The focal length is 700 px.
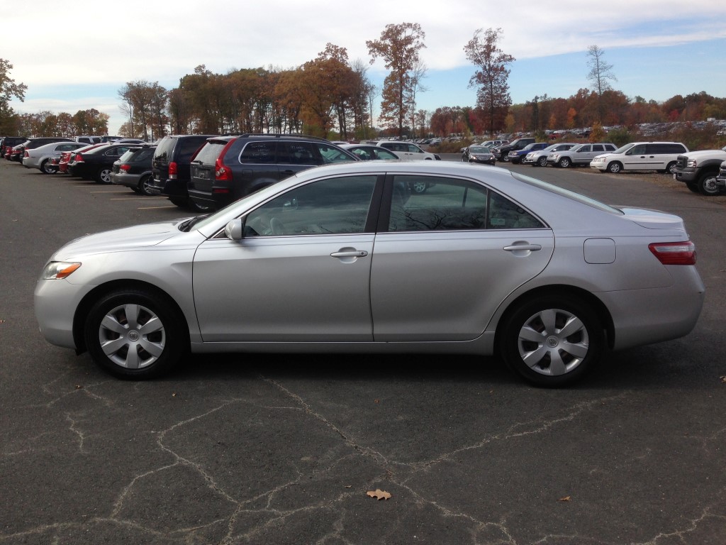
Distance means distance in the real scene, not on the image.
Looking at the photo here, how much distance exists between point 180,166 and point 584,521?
49.9 ft

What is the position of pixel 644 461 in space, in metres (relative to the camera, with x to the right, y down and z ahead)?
(1.58, 1.06, 3.95)

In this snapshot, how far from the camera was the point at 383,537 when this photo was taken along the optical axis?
3.23 meters

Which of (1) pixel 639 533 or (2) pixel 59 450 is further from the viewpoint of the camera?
(2) pixel 59 450

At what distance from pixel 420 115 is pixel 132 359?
77.2 m

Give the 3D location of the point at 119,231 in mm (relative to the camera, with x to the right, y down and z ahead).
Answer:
(-1987, -333, 5750)

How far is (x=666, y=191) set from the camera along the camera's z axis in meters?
23.9

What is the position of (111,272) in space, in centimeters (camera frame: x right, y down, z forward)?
(-182, 0, 510)

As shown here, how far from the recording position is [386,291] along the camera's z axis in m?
4.98

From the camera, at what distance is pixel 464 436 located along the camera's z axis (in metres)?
4.29

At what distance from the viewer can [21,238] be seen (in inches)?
502

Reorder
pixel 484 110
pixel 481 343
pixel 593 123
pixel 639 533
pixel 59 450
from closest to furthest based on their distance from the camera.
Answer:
pixel 639 533 < pixel 59 450 < pixel 481 343 < pixel 593 123 < pixel 484 110

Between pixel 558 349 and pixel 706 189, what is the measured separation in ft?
63.3

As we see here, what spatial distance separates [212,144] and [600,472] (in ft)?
40.4

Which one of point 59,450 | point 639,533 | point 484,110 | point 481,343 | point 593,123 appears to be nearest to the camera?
point 639,533

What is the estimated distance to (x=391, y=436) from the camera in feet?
14.1

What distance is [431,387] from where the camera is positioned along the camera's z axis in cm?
513

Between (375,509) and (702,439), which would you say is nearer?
(375,509)

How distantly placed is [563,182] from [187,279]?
1035 inches

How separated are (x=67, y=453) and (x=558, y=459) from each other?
2813mm

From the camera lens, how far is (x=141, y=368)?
520cm

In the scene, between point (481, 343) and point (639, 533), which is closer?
point (639, 533)

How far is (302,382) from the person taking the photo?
5.24m
